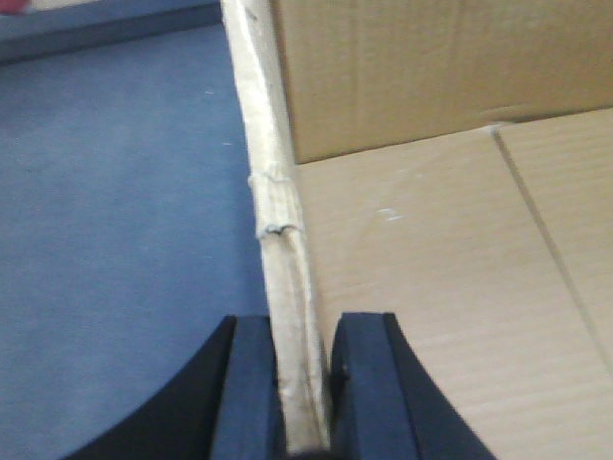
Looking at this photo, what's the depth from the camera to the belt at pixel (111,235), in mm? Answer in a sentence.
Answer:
Relative to the camera, the belt at pixel (111,235) sits at a depth of 587 mm.
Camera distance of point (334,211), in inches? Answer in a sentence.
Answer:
The z-distance from the camera to point (334,211) is 12.7 in.
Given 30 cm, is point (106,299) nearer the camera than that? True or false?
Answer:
false
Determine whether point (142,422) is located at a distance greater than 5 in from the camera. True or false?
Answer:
false
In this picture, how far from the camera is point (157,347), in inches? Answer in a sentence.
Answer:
The distance from the camera to point (157,347) is 19.2 in.
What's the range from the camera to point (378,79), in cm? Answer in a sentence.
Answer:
The range from the camera to point (378,79) is 28.3 cm.
